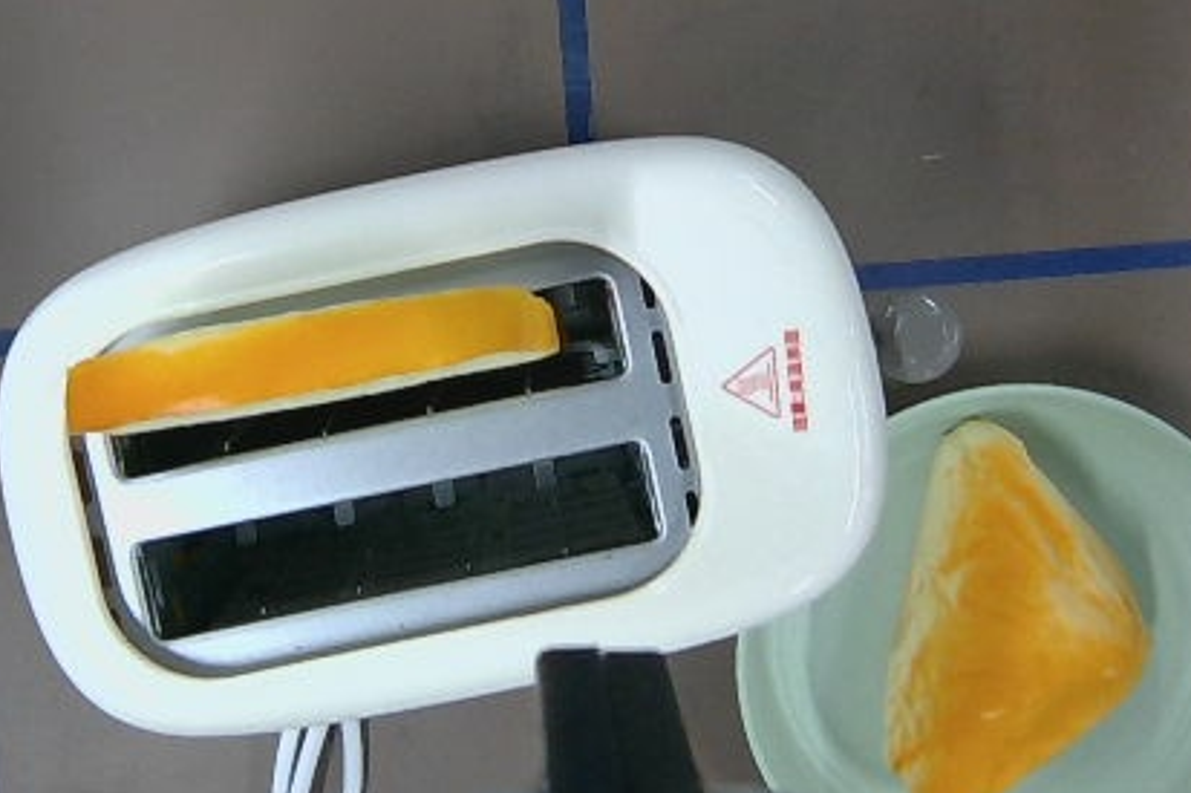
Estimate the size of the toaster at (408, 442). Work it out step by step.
Actual size ~ 21.8 cm
Edges: (9, 527), (872, 344)
Apparent size = sqrt((872 - 9)**2 + (527 - 344)**2) = 882 px
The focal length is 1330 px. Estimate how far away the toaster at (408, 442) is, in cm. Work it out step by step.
Distance = focal length * actual size / apparent size = 1330 * 21.8 / 882 = 32.9 cm
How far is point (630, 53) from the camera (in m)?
0.48
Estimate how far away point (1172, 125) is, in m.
0.48
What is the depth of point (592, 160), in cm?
32.8
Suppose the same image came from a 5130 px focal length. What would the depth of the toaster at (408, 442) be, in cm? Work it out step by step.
Distance = focal length * actual size / apparent size = 5130 * 21.8 / 882 = 126.8 cm
